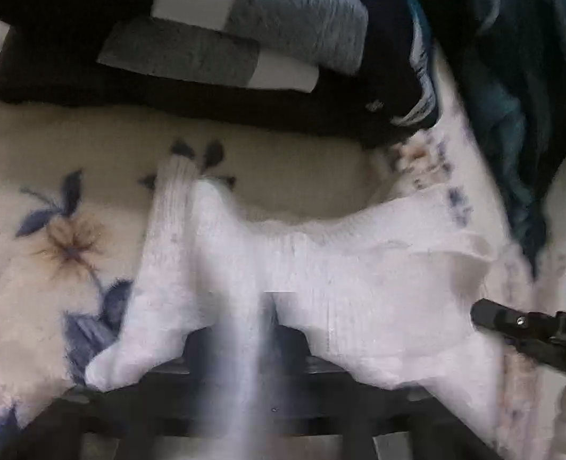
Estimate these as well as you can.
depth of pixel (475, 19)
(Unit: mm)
343 millimeters

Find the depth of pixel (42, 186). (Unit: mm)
109 millimeters

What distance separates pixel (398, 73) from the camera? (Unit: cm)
15.2 centimeters

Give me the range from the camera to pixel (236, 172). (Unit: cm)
17.3 centimeters

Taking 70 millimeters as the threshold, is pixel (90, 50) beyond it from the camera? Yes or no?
Yes

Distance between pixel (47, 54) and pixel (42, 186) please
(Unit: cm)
5.7 centimeters

